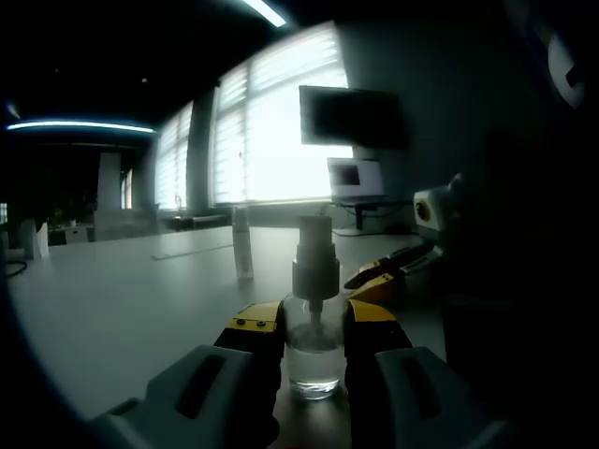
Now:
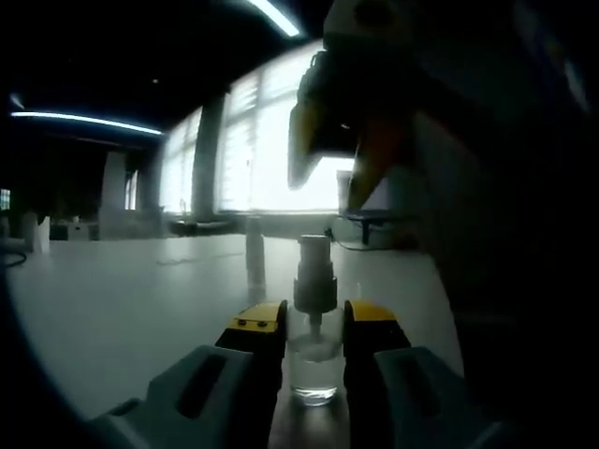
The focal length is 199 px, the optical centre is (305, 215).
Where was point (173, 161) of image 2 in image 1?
[166, 158]
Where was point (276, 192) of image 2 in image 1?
[270, 182]
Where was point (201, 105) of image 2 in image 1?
[192, 100]
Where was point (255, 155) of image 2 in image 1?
[247, 147]
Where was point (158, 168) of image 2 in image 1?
[152, 166]
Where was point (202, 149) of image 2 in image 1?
[194, 144]
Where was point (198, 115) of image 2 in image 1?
[189, 110]
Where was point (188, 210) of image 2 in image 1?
[184, 206]
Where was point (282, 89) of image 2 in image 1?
[271, 79]
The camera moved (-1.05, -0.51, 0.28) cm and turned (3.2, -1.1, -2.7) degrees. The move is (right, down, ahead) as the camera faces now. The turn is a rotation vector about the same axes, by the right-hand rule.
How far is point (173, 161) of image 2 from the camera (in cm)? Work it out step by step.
Same point in image 1: (166, 158)
Lens distortion: too large to triangulate
Depth by eye ≈ 314.3 cm
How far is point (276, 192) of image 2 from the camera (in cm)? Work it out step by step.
Same point in image 1: (270, 182)
Lens distortion: small
Corrected for the turn = (270, 182) rotated by (-3.2, 1.1, 2.7) degrees = (275, 192)
Disparity in x = 275 − 276 = -1 px, too small to triangulate
Depth by eye ≈ 176.5 cm
